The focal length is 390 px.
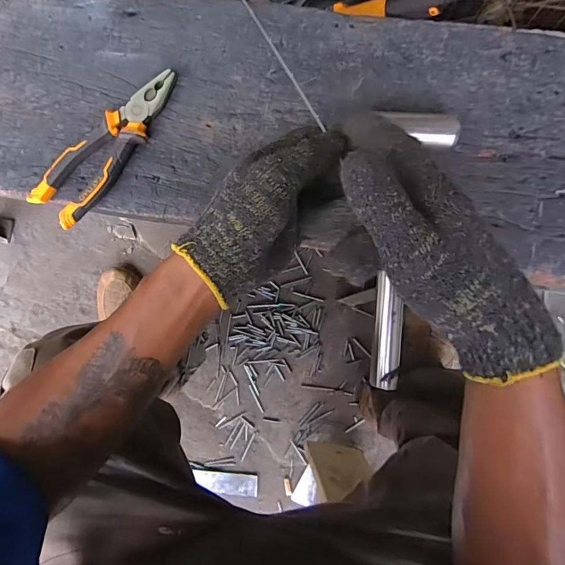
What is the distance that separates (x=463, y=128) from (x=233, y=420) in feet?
2.12

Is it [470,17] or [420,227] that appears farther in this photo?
[470,17]

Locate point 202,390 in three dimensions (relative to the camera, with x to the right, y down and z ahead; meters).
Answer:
(-0.171, 0.214, 0.793)

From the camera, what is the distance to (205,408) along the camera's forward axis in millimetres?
796

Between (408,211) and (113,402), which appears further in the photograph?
(113,402)

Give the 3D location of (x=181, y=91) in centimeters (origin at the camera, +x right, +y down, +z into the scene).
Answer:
(-11.0, -20.6, 38.6)

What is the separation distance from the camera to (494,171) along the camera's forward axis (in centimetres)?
41.4

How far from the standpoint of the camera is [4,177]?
0.37 m

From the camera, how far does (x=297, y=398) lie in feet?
2.66

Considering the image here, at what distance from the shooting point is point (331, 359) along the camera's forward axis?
0.81 meters

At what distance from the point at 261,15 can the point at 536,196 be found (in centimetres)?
33.4

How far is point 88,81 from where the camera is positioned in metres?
0.38

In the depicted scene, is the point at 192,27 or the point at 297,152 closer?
the point at 297,152

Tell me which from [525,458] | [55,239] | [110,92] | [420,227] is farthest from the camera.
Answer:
[55,239]

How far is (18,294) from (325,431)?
2.279 ft

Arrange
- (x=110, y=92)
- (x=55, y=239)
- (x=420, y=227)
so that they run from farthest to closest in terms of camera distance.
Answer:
(x=55, y=239) > (x=110, y=92) > (x=420, y=227)

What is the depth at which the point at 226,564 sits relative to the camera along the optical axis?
37.4 centimetres

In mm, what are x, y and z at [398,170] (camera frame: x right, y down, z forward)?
(70, -72, 253)

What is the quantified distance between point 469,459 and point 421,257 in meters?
0.14

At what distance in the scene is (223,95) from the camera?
389 millimetres

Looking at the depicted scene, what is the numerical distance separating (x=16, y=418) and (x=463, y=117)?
0.47 m

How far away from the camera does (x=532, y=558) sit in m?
0.26

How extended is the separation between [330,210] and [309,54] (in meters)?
0.21
